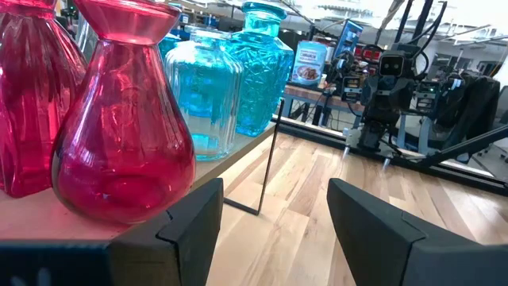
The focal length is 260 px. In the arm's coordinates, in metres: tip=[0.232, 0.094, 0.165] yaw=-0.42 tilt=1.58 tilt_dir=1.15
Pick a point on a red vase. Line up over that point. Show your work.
Red vase: at (43, 63)
Going straight down, the gripper lands: below the image
Error right in the image ≈ -0.123 m
Error up in the image ≈ 0.036 m
Image right, in the arm's axes = (cos(yaw), sin(yaw)) = (cos(-0.42), sin(-0.42)) = (0.913, -0.408)
Image up, in the arm's axes = (-sin(yaw), cos(yaw)) = (0.408, 0.913)
Move = error right * image right + error up * image up = -0.123 * (0.913, -0.408) + 0.036 * (0.408, 0.913) = (-0.098, 0.083) m
New position = tip + move = (0.232, 0.094) + (-0.098, 0.083) = (0.134, 0.177) m
Length of the move = sqrt((-0.098)^2 + 0.083^2) = 0.128 m
Lined up to begin with (within 0.02 m)? 0.128 >= 0.02, so no
